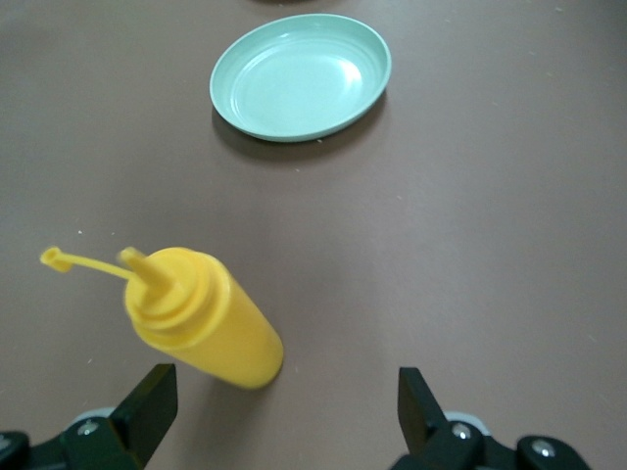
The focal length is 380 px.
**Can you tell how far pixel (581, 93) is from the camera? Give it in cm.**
approx. 37.5 centimetres

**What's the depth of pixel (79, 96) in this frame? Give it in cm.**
approx. 48.7 centimetres

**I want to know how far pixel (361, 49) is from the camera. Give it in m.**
approx. 0.437 metres

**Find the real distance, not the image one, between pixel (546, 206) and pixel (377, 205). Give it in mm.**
approx. 143 millimetres

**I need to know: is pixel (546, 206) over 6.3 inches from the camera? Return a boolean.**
true

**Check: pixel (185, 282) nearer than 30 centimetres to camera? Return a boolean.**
true

